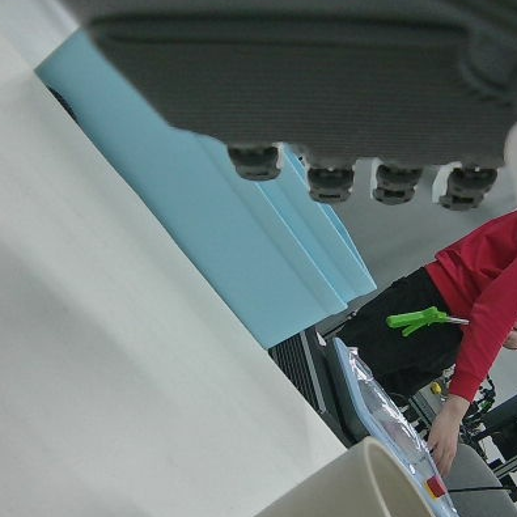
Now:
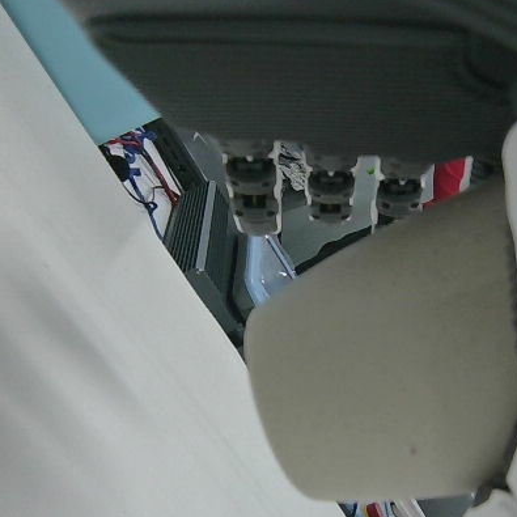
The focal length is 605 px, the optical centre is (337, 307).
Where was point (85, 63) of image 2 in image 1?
[259, 300]
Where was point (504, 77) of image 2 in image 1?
on the gripper
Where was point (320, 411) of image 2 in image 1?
out of view
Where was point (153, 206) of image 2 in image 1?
hidden
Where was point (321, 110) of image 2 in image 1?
on the gripper
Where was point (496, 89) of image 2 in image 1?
on the gripper
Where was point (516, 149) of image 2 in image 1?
on the gripper
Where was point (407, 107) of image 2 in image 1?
on the gripper
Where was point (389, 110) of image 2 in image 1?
on the gripper
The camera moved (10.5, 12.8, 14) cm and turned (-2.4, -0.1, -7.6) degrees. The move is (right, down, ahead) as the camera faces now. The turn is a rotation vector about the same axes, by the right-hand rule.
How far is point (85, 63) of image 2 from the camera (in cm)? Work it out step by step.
Match in image 1: (259, 300)
Lens distortion: small
Without the rotation = (259, 300) rotated by (2.4, 0.1, 7.6) degrees = (263, 264)
Parallax in y = 264 - 63 = 201 px
Pixels from centre = 264 - 307 = -43 px
Depth = (focal length · move down - pixels from centre · move ahead) / parallax = (605 · 12.8 - (-43) · 14) / 201 = (7744 - (-602)) / 201 = 8346 / 201 = 41.5 cm
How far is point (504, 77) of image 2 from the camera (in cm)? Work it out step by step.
Match in image 1: it moves with the camera, so can't triangulate
Estimated depth ≈ 7.9 cm
